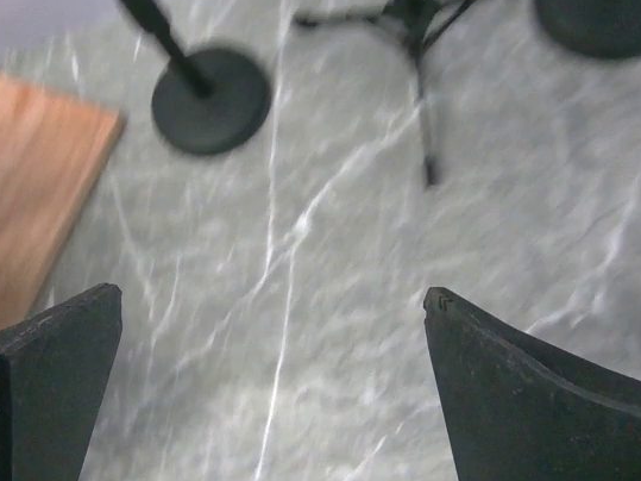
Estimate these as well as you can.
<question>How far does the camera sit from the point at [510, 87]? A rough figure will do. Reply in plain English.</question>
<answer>The point at [510, 87] lies at roughly 41 centimeters from the camera.</answer>
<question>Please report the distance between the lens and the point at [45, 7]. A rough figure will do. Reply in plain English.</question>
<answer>In this image, the depth of the point at [45, 7] is roughly 49 centimeters.</answer>
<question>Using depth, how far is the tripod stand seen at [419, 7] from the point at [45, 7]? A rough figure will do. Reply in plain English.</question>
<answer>Straight-line distance, the tripod stand seen at [419, 7] to the point at [45, 7]: 37 centimeters.</answer>
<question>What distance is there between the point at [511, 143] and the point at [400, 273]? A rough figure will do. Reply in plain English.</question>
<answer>The vector from the point at [511, 143] to the point at [400, 273] has a length of 13 centimeters.</answer>
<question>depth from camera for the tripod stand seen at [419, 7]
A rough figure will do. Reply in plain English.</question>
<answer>The range from the camera to the tripod stand seen at [419, 7] is 36 centimeters.</answer>
